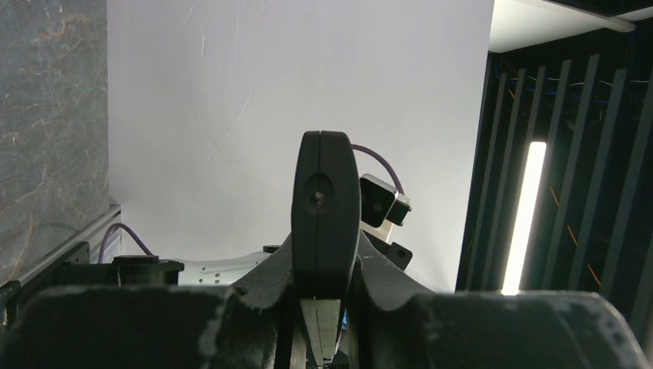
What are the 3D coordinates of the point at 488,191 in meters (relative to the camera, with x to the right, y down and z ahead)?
(1.135, 0.052, 2.389)

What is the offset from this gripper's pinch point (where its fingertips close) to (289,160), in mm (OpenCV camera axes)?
(-101, -80, 672)

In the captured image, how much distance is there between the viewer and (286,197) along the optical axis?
2.739 feet

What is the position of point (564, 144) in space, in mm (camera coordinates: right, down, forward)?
(1348, -236, 1906)

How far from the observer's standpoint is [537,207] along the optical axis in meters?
1.921

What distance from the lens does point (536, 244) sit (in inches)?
77.10

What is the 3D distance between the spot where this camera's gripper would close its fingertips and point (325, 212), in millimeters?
83

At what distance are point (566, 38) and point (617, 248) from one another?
1213 mm

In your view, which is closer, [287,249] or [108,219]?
[287,249]

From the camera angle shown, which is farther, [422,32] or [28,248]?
[422,32]

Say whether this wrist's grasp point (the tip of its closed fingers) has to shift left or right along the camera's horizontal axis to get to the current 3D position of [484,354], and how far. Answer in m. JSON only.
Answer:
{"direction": "right", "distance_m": 0.016}

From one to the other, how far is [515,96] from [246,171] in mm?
2089

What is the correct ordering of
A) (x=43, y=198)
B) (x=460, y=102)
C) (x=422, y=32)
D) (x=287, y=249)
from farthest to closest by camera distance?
(x=460, y=102) → (x=422, y=32) → (x=43, y=198) → (x=287, y=249)

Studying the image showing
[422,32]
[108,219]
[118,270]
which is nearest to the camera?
[118,270]

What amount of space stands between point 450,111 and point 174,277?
2.595 ft

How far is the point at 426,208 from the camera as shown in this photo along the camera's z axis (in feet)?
3.158

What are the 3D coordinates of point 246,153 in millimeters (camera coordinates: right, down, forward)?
(-203, -74, 785)

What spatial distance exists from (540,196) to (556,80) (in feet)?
2.337

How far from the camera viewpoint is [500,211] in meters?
2.245

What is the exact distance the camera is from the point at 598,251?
174.5 centimetres

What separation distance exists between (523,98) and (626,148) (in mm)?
692

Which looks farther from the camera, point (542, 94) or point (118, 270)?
point (542, 94)

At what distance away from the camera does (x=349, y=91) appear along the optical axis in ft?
2.725

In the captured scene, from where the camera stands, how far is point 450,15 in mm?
865

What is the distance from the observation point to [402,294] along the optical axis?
7.3cm

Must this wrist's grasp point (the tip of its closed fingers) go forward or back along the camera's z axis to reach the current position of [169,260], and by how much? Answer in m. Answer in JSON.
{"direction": "forward", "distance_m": 0.327}

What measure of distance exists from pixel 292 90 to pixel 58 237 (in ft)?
1.742
